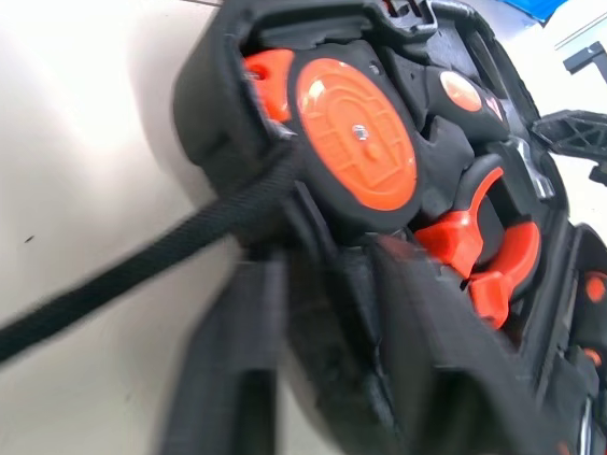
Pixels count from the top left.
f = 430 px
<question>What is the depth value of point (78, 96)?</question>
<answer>11.1 centimeters</answer>
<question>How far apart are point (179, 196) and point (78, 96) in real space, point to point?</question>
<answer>3.7 centimeters</answer>
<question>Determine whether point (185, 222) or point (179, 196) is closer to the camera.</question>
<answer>point (185, 222)</answer>
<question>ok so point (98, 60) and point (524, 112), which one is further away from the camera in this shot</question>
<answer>point (524, 112)</answer>
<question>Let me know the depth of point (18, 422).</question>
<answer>8.0 centimeters</answer>
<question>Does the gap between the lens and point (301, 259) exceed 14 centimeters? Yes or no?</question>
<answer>no</answer>
